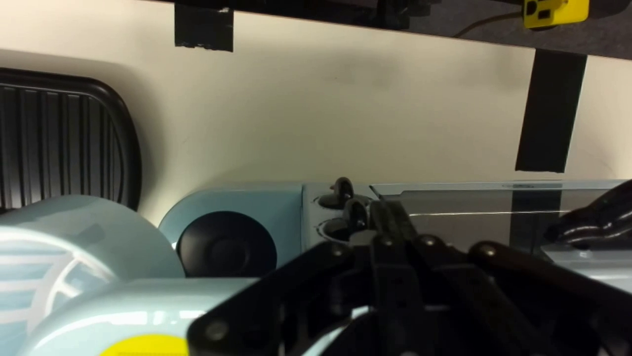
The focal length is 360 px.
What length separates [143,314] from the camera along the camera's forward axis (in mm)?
141

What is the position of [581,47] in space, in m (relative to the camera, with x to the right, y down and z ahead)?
(0.238, -0.119, 0.327)

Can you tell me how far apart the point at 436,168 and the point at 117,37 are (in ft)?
1.03

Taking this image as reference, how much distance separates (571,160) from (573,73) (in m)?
0.08

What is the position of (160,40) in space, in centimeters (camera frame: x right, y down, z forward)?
(-13.8, -12.2, 31.8)

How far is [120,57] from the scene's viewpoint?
1.053 feet

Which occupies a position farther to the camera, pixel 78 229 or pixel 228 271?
pixel 228 271

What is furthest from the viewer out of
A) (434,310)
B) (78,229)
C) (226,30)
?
(226,30)

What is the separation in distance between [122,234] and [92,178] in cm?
19.6

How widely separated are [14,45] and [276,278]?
1.176 feet

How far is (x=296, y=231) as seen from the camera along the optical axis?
33.7 centimetres

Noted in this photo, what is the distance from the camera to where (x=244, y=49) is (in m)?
0.32

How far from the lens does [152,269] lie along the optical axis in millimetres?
179

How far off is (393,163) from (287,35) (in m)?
0.15

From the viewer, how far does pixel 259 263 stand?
0.34 meters

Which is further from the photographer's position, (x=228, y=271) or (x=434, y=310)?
(x=228, y=271)

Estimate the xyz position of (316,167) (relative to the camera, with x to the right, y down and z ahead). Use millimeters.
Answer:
(-1, -11, 347)

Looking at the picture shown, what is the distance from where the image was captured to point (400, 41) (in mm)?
322

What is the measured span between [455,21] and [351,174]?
16.5cm

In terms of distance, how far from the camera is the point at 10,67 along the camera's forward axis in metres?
0.32

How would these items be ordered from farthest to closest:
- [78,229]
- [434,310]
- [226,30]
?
[226,30] > [78,229] > [434,310]

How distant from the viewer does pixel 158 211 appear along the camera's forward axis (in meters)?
0.35

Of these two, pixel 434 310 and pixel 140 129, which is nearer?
pixel 434 310
